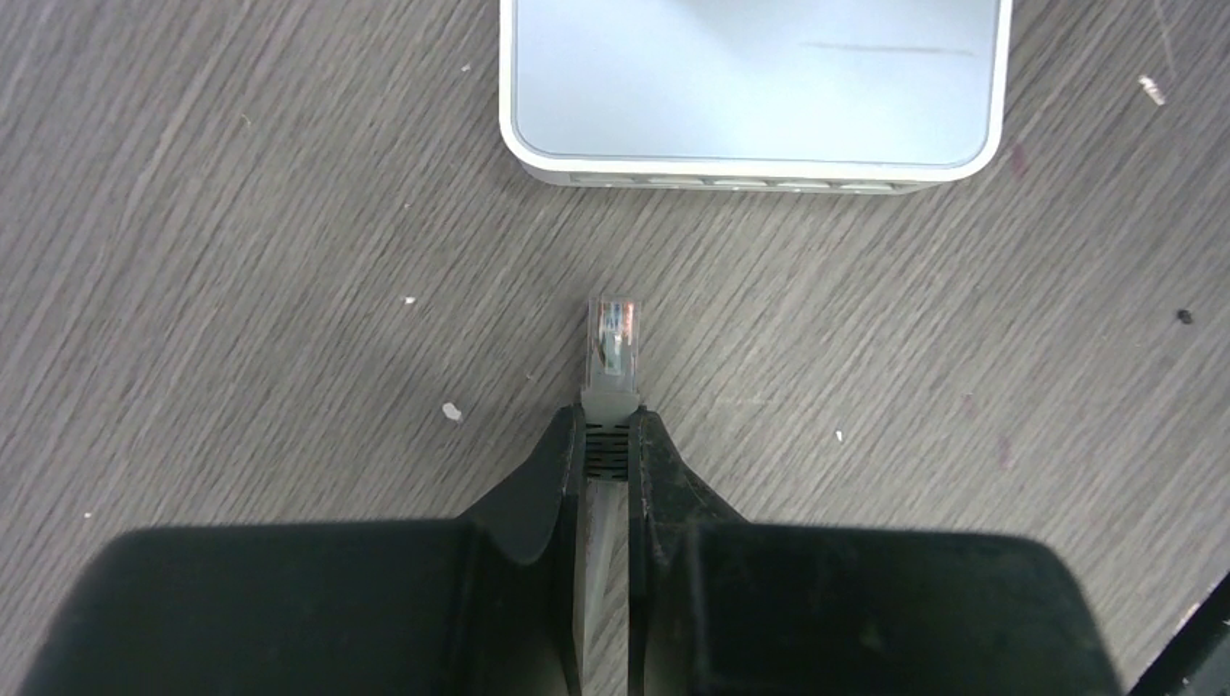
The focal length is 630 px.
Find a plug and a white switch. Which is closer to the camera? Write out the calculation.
Plug: at (609, 350), depth ≈ 15.2 cm
White switch: at (756, 74), depth ≈ 12.2 cm
Depths: 12.2 < 15.2
Closer: white switch
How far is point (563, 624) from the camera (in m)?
0.08
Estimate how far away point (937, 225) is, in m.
0.15
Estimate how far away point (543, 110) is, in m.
0.12
